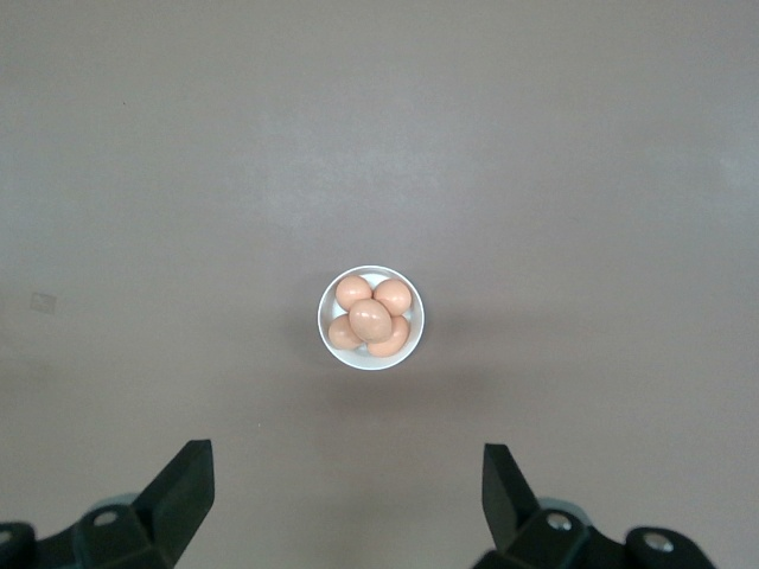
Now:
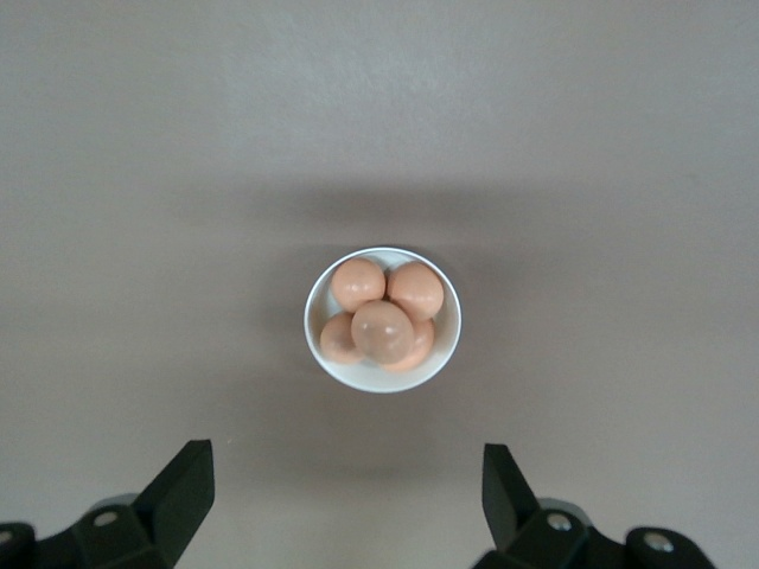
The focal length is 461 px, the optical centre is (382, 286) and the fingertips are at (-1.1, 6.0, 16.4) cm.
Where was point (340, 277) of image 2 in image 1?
[342, 287]
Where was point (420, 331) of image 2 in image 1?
[397, 325]
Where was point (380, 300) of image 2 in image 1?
[368, 299]
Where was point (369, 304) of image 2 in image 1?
[361, 301]
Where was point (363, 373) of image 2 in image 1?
[358, 357]
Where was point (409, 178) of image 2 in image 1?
[387, 224]
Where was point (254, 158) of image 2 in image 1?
[284, 215]
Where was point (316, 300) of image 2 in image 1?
[325, 305]
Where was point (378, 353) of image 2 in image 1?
[368, 334]
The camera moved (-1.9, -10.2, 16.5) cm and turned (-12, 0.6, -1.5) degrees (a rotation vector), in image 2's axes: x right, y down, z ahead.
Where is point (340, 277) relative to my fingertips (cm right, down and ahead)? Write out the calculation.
Same point in image 1: (342, 287)
Lens distortion: small
Corrected for the turn = (342, 287) rotated by (12, -0.6, 1.5) degrees = (337, 188)
Disparity in y = 188 − 277 = -89 px
Pixels from centre = 188 − 286 = -98 px
Depth = (focal length × move down − pixels from centre × move ahead) ÷ disparity = (461 × (-10.2) − (-98) × 16.5) ÷ (-89) = (-4702.2 − (-1617)) ÷ (-89) = -3085.2 ÷ (-89) = 34.7 cm
Right of the camera = (x − centre x) × depth ÷ focal length = (340 − 382) × 34.7 ÷ 461 = -3.2 cm
Down from the camera = (y − centre y) × depth ÷ focal length = (277 − 286) × 34.7 ÷ 461 = -0.7 cm
From the fingertips = (right, down, depth) − fingertips = (-3.2, -0.7, 34.7) − (-1.1, 6.0, 16.4) = (-2.1, -6.7, 18.3) cm
Between the fingers? no
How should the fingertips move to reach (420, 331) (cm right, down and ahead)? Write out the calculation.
Same point in image 1: (397, 325)
Lens distortion: small
Corrected for the turn = (397, 325) rotated by (12, -0.6, 1.5) degrees = (392, 228)
Disparity in y = 228 − 331 = -103 px
Pixels from centre = 228 − 286 = -58 px
Depth = (focal length × move down − pixels from centre × move ahead) ÷ disparity = (461 × (-10.2) − (-58) × 16.5) ÷ (-103) = (-4702.2 − (-957)) ÷ (-103) = -3745.2 ÷ (-103) = 36.4 cm
Right of the camera = (x − centre x) × depth ÷ focal length = (420 − 382) × 36.4 ÷ 461 = 3.0 cm
Down from the camera = (y − centre y) × depth ÷ focal length = (331 − 286) × 36.4 ÷ 461 = 3.6 cm
From the fingertips = (right, down, depth) − fingertips = (3.0, 3.6, 36.4) − (-1.1, 6.0, 16.4) = (4.1, -2.4, 20.0) cm
Between the fingers? no
